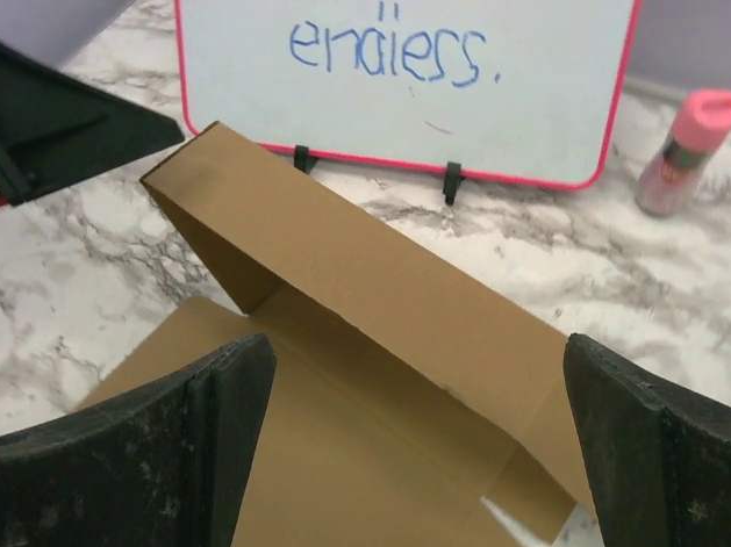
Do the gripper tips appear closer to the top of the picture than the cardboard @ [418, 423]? yes
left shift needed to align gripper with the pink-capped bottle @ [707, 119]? no
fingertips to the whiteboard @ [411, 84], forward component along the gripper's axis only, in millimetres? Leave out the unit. 354
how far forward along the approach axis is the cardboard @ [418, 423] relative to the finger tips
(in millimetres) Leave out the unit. 92
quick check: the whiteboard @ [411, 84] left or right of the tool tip left
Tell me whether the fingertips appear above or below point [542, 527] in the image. above
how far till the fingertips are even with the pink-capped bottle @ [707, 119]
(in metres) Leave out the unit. 0.260
